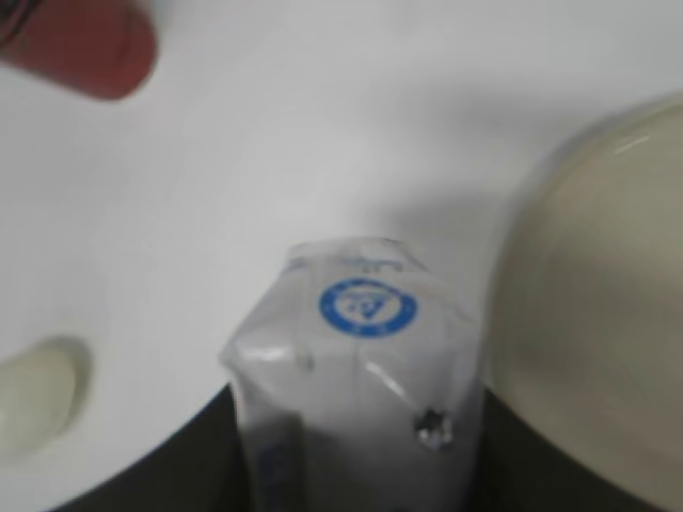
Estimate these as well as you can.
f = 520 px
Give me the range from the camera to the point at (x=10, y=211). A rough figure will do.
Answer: 275 mm
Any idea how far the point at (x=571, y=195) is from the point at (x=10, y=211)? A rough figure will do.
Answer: 275 mm
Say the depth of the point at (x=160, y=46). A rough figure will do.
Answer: 264 mm
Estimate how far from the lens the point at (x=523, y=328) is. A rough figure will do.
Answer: 226 mm
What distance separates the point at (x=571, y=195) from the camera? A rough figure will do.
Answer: 225 mm
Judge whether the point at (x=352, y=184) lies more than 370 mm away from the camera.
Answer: No
